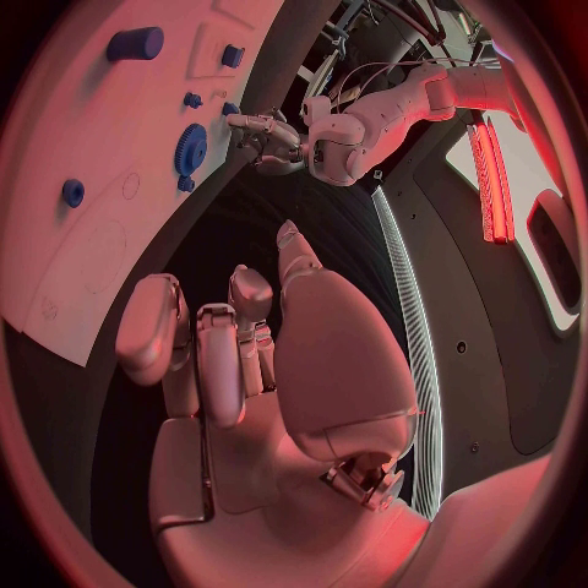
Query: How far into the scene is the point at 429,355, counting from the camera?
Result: roughly 3.4 feet
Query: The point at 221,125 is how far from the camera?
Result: roughly 0.7 feet
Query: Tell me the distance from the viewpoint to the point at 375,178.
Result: roughly 7.8 feet
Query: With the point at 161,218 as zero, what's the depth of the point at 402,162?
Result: roughly 6.5 feet
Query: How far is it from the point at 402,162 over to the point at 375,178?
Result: roughly 2.0 feet
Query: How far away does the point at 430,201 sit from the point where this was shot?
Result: roughly 4.9 feet
